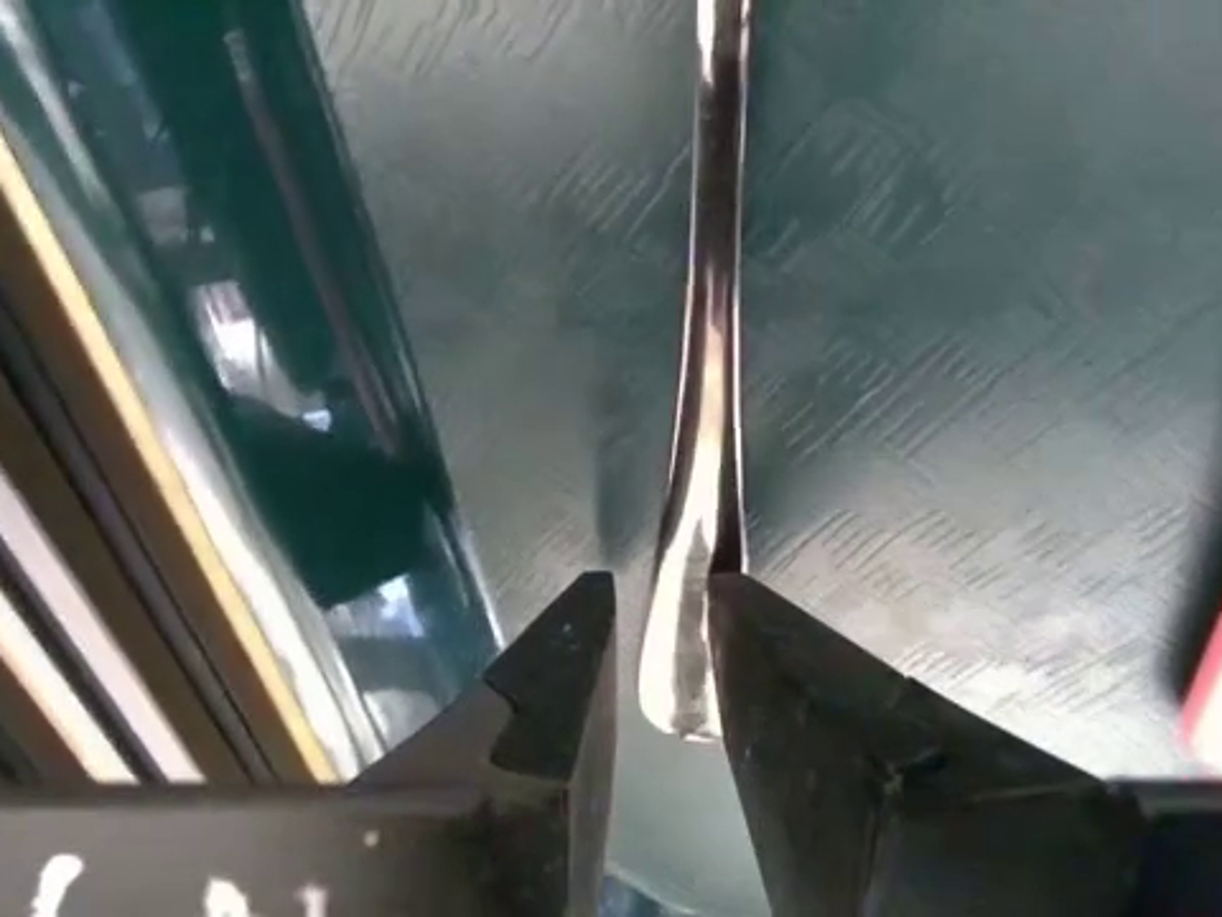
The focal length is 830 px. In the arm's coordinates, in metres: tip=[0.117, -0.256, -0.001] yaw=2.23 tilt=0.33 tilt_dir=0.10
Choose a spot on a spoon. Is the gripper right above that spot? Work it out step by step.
Spoon: at (706, 334)
Going straight down, the gripper lands at: (660, 609)
Error right in the image ~ 0.002 m
Error up in the image ~ 0.039 m
Image right, in the arm's axes = (cos(yaw), sin(yaw)) = (cos(2.23), sin(2.23)) = (-0.612, 0.790)
Image up, in the arm's axes = (-sin(yaw), cos(yaw)) = (-0.790, -0.612)
Move = error right * image right + error up * image up = 0.002 * (-0.612, 0.790) + 0.039 * (-0.790, -0.612) = (-0.032, -0.022) m
Target = tip + move = (0.117, -0.256) + (-0.032, -0.022) = (0.085, -0.278) m
Distance to move = sqrt((-0.032)**2 + (-0.022)**2) = 0.039 m
Lined up (within 0.02 m)? 0.039 >= 0.02, so no
